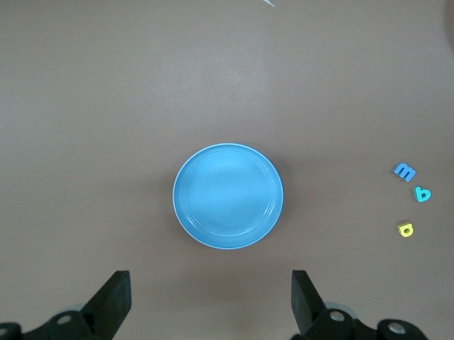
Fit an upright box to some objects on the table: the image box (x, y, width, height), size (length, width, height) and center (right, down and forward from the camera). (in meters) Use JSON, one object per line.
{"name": "blue plate", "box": [173, 144, 110, 105], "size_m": [0.193, 0.192, 0.020], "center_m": [0.003, 0.049, 0.506]}

